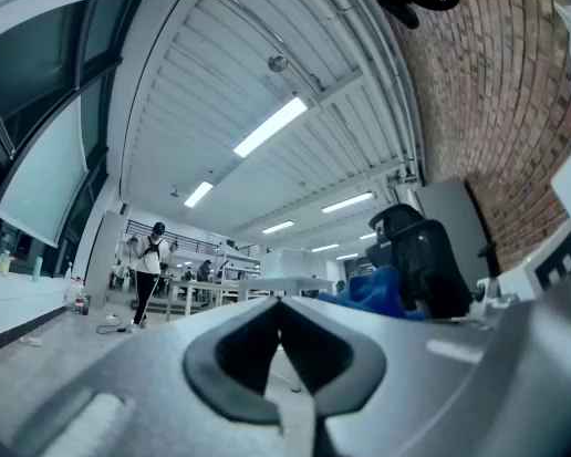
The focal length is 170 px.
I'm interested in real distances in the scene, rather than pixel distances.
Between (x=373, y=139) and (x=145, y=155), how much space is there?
3.972m

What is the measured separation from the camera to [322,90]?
5.367 ft

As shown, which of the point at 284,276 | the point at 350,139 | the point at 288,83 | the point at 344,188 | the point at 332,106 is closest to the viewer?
the point at 284,276

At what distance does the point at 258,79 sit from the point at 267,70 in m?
0.148

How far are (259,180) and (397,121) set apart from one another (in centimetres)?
257.8

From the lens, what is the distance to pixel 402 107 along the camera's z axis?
4.932 ft

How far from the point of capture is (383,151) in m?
2.551

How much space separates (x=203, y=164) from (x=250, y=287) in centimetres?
248.7

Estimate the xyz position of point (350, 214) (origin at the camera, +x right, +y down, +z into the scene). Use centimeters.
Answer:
(189.0, -40.5, 472.7)

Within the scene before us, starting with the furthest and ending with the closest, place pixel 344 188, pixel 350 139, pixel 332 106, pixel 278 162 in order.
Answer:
pixel 344 188 → pixel 278 162 → pixel 350 139 → pixel 332 106

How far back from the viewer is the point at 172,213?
13.860 ft

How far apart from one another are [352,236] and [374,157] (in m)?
3.354

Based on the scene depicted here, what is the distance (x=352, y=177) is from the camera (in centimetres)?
319.1

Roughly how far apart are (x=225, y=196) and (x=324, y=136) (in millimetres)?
2518

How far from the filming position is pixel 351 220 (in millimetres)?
4803

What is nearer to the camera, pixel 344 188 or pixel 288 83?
pixel 288 83

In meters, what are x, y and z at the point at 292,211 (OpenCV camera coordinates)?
(0.182, -0.409, 4.092)

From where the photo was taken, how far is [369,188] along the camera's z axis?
3.576 meters

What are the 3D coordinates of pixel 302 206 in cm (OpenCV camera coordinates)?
(40.7, -51.8, 388.4)

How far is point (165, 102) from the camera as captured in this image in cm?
151.0

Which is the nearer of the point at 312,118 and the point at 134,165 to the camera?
the point at 312,118

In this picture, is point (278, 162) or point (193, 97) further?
point (278, 162)

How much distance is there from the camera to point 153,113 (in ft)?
5.255
